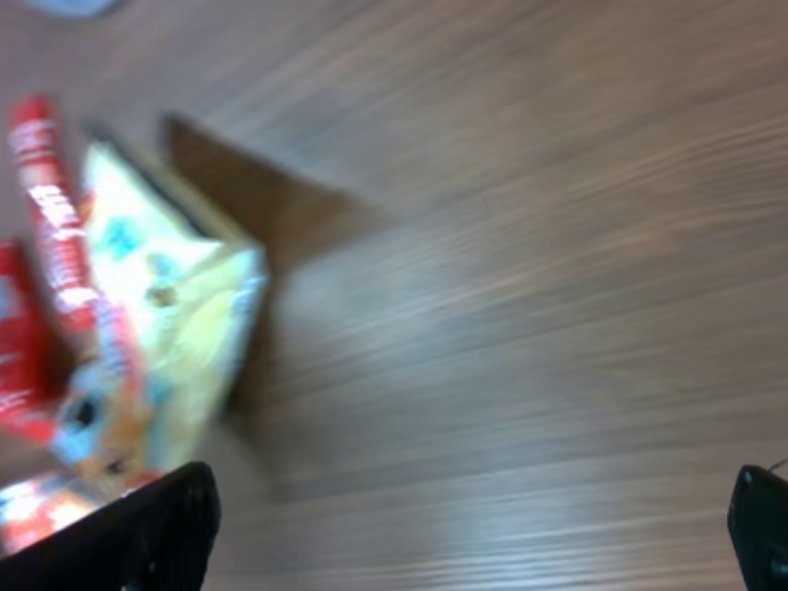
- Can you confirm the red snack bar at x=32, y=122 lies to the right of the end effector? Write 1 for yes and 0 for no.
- 0
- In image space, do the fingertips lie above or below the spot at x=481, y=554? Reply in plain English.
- In the image, the fingertips are above the spot at x=481, y=554.
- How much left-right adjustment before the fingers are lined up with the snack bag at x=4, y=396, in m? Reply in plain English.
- Measured left/right from the fingertips, the snack bag at x=4, y=396 sits 0.316 metres to the left.
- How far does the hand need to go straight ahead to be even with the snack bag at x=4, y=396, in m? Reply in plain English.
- Along where the gripper points, the separation between its tips and the snack bag at x=4, y=396 is 0.218 metres.
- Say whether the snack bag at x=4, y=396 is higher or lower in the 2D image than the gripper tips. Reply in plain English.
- The snack bag at x=4, y=396 is higher in the 2D image.
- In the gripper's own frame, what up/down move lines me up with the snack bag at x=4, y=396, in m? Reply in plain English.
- The TCP, moving up or down in the gripper's frame to center on the snack bag at x=4, y=396, needs to go 0.137 metres down.
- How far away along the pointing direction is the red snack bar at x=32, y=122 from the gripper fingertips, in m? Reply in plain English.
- The remaining forward travel before the fingers are even with the red snack bar at x=32, y=122 is 0.290 metres.
